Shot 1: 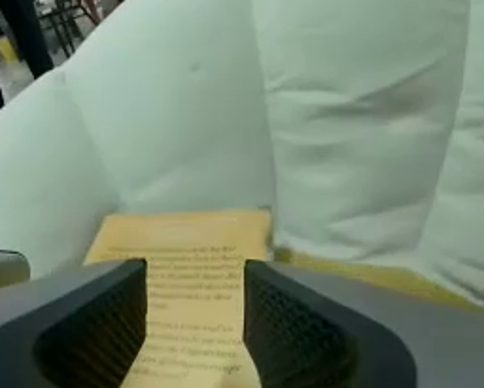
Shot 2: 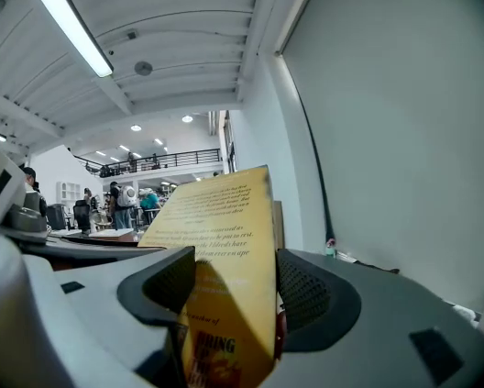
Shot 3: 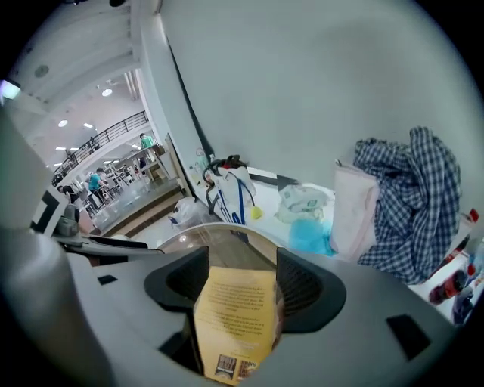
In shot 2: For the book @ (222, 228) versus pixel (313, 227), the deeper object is pixel (313, 227).
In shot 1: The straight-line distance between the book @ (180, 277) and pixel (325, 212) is 0.139 meters.
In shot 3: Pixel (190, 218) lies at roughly 0.875 meters from the camera.
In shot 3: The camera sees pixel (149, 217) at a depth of 1.412 meters.
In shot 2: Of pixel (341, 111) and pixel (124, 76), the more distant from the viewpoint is pixel (124, 76).
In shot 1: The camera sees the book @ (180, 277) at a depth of 0.209 meters.
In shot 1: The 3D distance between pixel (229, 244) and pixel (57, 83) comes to 0.260 meters.
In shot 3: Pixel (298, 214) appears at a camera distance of 0.369 meters.
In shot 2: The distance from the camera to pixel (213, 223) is 0.119 meters.
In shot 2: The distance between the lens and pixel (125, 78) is 1.114 meters.
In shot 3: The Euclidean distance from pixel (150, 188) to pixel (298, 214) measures 2.676 meters.
